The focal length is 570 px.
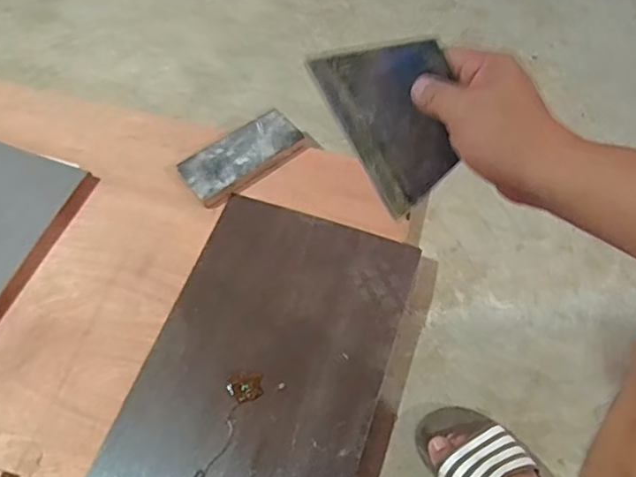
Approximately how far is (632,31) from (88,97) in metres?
1.12

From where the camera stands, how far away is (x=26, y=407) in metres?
0.75

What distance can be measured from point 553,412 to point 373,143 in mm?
530

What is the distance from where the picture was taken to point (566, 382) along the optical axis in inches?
30.74

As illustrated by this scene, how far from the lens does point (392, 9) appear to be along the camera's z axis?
47.06 inches

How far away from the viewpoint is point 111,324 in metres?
0.81

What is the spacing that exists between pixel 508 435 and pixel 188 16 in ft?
3.29

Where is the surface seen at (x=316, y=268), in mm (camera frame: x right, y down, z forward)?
(-1, 43, 831)

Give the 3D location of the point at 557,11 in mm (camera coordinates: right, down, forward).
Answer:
(536, -506, 1235)

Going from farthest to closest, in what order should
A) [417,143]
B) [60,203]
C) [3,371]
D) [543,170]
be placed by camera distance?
1. [60,203]
2. [3,371]
3. [417,143]
4. [543,170]

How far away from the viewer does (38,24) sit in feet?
3.86

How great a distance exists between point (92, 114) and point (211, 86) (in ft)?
0.74

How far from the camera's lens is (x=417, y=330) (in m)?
0.82

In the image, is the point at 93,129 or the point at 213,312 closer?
the point at 213,312

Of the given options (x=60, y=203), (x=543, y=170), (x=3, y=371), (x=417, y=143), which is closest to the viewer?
(x=543, y=170)

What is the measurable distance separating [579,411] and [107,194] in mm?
772

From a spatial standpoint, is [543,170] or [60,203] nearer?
[543,170]

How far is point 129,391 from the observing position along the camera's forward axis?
0.76 metres

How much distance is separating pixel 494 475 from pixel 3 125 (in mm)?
934

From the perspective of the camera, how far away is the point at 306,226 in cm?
87.4

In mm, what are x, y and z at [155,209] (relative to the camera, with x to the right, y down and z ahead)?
(-251, -44, 898)

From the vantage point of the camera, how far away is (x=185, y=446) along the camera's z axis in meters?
0.72
